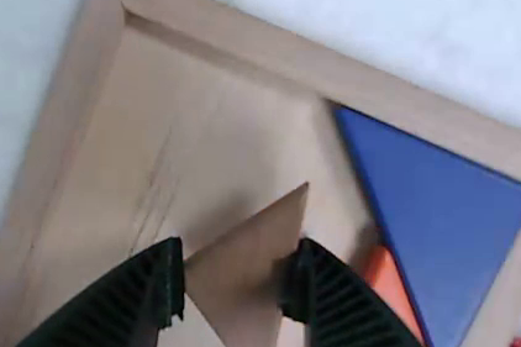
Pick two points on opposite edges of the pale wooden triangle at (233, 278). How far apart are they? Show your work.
Physical size ≈ 2.2 cm
Endpoints: (185, 268), (279, 288)
Size in pixels = √((279 − 185)² + (288 − 268)²) = 96 px
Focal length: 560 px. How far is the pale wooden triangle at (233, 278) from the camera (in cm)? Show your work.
Distance = focal length × physical size ÷ size in pixels = 560 × 2.2 ÷ 96 = 12.8 cm
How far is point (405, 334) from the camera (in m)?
0.095
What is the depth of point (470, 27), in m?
0.132
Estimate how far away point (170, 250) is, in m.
0.121
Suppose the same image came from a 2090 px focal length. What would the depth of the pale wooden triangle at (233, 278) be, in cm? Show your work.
Distance = focal length × physical size ÷ size in pixels = 2090 × 2.2 ÷ 96 = 47.9 cm
